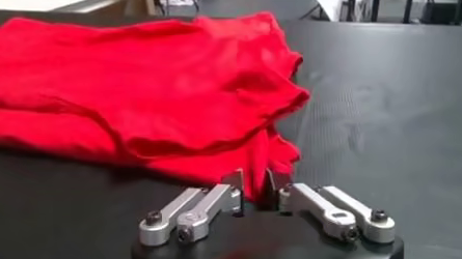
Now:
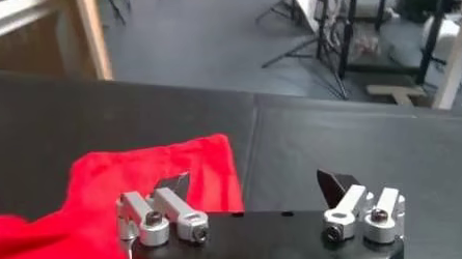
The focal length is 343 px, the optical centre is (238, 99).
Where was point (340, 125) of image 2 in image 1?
[344, 29]
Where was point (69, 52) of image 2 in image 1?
hidden
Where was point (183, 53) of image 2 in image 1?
hidden
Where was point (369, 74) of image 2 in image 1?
hidden
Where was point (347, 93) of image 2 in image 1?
hidden
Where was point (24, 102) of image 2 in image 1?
[133, 23]
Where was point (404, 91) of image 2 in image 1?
hidden
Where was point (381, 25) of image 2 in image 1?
hidden
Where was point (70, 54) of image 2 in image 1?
hidden
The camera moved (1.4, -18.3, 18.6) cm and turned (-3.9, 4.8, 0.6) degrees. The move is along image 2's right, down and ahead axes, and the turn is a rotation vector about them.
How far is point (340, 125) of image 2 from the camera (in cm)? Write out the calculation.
In image 1: (344, 29)
Lens distortion: small
Corrected for the turn = (344, 29) rotated by (3.9, -4.8, -0.6) degrees = (314, 5)
Parallax in y = 5 − 125 = -120 px
Pixels from centre = 5 − 99 = -94 px
Depth = (focal length × move down − pixels from centre × move ahead) ÷ parallax = (343 × (-18.3) − (-94) × 18.6) ÷ (-120) = (-6276.9 − (-1748.4)) ÷ (-120) = -4528.5 ÷ (-120) = 37.7 cm
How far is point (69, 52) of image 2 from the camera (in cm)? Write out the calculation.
In image 1: hidden, so can't triangulate
Depth ≈ 110.3 cm
